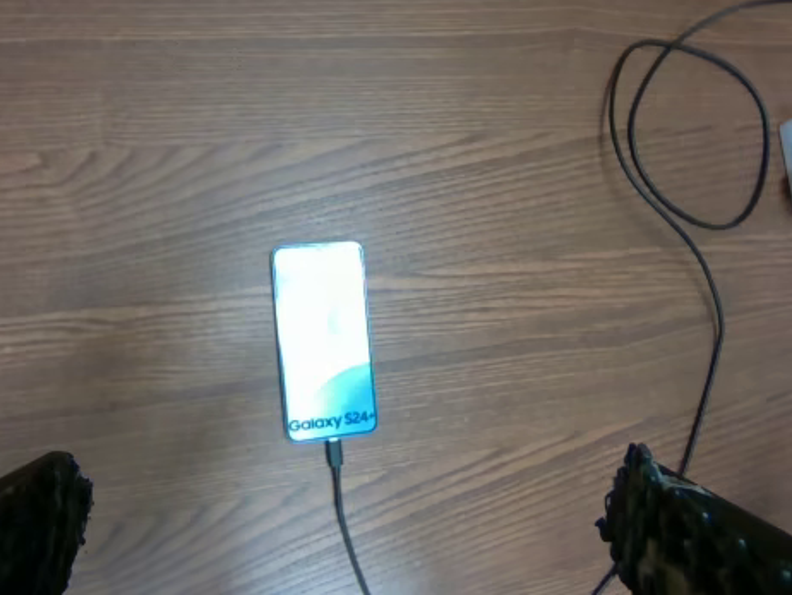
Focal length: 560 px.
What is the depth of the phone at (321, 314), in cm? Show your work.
Physical size: about 15.7 cm
Opposite edges: (316, 244), (331, 437)
Size in the image = sqrt((331 - 316)^2 + (437 - 244)^2) = 194 px
Depth = focal length * physical size / size in the image = 560 * 15.7 / 194 = 45.3 cm
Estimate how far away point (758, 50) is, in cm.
59.5
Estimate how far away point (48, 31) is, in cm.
42.8
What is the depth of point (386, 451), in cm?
46.7
